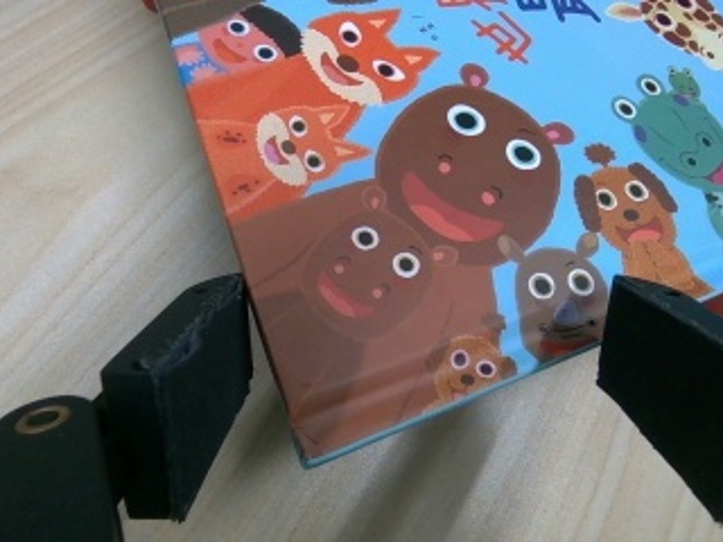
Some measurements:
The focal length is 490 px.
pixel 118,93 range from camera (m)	0.146
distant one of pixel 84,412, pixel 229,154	pixel 229,154
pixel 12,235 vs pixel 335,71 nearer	pixel 335,71
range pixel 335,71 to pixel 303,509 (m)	0.098
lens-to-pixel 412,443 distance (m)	0.123
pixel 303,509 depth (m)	0.114
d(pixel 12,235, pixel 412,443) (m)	0.113
